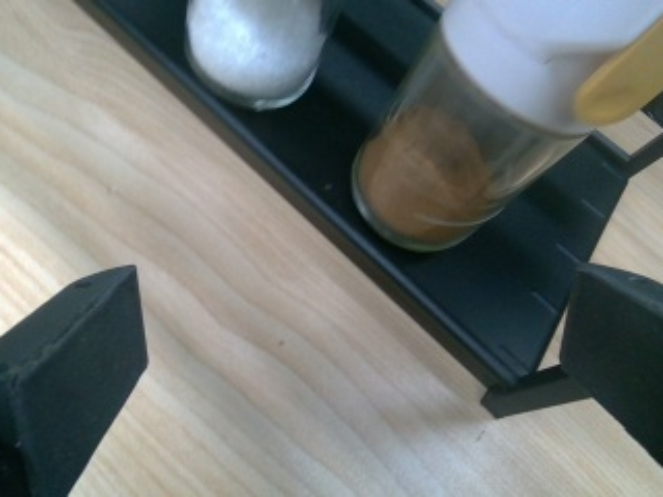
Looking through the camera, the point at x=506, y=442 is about 221 millimetres away.
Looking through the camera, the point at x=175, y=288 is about 197 millimetres away.
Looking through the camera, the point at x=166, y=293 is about 195 millimetres away.
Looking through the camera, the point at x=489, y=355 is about 219 millimetres away.
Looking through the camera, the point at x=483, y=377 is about 222 millimetres away.
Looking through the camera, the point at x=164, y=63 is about 242 millimetres away.
